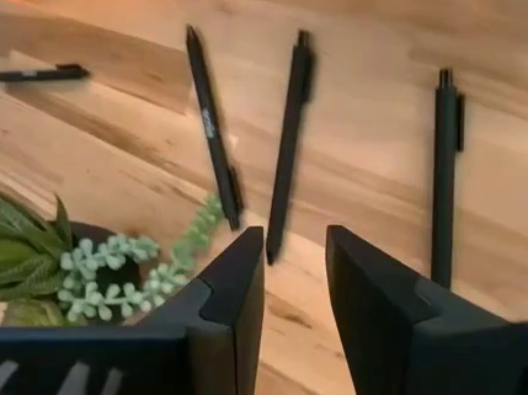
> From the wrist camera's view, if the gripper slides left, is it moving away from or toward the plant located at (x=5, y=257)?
toward
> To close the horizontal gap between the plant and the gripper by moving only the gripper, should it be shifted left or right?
left
